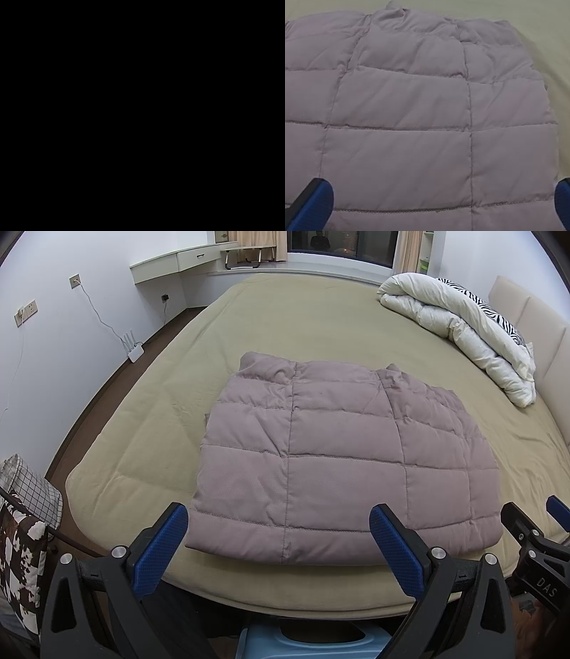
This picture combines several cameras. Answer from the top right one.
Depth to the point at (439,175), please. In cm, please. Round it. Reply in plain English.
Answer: The depth of the point at (439,175) is 26 cm.
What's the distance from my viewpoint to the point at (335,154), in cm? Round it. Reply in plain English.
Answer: From the viewpoint of this photo, the point at (335,154) is 25 cm away.
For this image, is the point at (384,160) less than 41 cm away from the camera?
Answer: yes
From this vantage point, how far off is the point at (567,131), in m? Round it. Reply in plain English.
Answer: In camera coordinates, the point at (567,131) has a depth of 0.33 m.
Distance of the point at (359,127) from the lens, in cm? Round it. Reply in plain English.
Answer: From the viewpoint of this photo, the point at (359,127) is 27 cm away.
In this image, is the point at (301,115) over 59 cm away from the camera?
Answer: no
